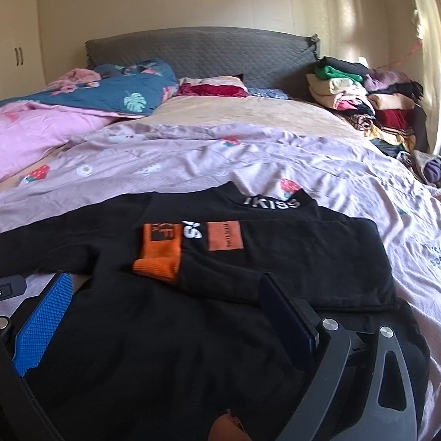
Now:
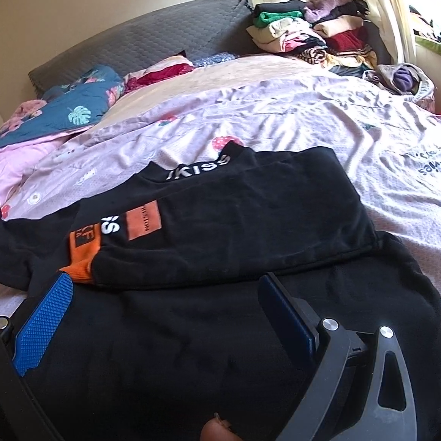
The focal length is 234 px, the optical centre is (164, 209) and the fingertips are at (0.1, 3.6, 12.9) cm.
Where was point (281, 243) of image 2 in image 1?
[337, 288]
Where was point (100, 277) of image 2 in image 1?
[186, 279]
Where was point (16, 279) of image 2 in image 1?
[73, 255]
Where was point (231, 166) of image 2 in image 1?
[300, 212]
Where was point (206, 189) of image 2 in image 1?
[283, 226]
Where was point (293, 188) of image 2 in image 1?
[347, 247]
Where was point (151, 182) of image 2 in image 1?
[229, 201]
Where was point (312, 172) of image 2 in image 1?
[361, 238]
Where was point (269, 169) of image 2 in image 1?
[332, 226]
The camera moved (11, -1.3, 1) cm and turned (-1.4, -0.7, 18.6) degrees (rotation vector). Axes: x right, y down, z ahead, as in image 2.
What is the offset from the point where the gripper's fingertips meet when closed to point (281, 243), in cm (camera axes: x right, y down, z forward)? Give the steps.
Same point in image 1: (337, 288)
Lens distortion: too large to triangulate
Estimated depth ≈ 18.8 cm
Right of the camera ≈ 10.4 cm
Down from the camera ≈ 3.0 cm
From the fingertips = (right, down, depth) - fingertips = (10.4, 3.0, 18.8) - (0.1, 3.6, 12.9) = (10.3, -0.6, 5.9) cm
Between the fingers? no
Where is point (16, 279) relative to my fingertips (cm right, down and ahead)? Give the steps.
Same point in image 1: (73, 255)
Lens distortion: too large to triangulate
Estimated depth ≈ 24.8 cm
Right of the camera ≈ -19.2 cm
Down from the camera ≈ 9.0 cm
From the fingertips = (right, down, depth) - fingertips = (-19.2, 9.0, 24.8) - (0.1, 3.6, 12.9) = (-19.3, 5.4, 11.9) cm
Between the fingers? no
